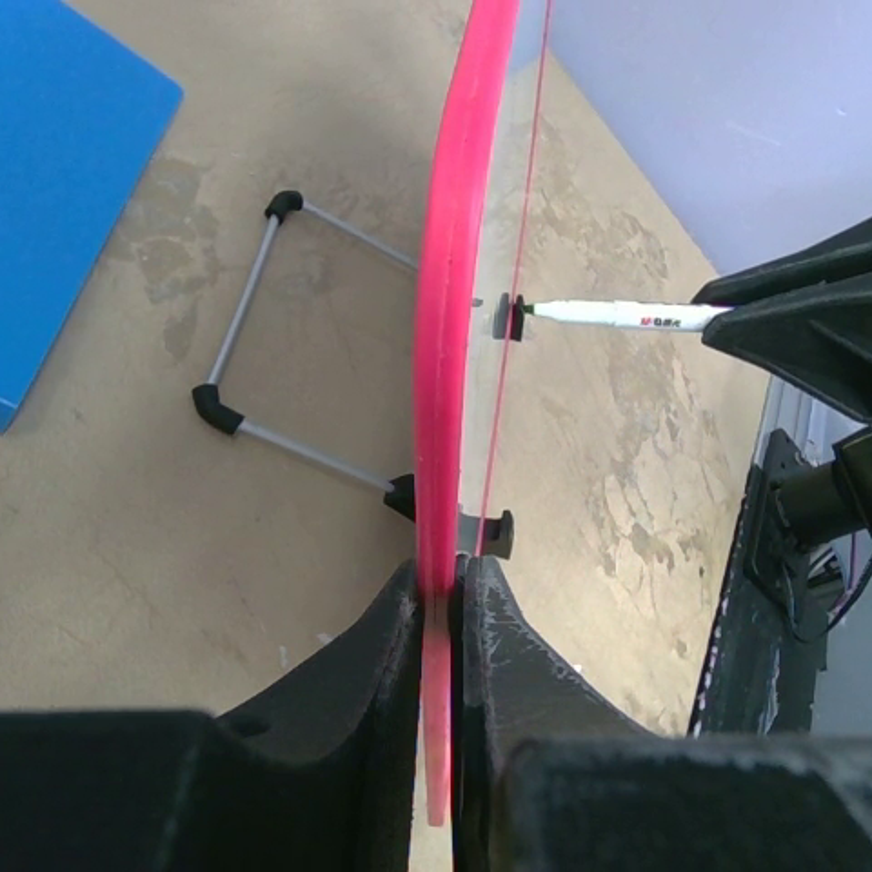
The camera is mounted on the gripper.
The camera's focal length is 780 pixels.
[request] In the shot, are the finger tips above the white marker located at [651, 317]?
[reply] no
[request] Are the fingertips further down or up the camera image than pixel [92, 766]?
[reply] up
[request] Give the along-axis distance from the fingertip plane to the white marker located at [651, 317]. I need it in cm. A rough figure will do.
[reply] 15
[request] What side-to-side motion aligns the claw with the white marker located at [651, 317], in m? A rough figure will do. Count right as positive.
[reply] 0.07
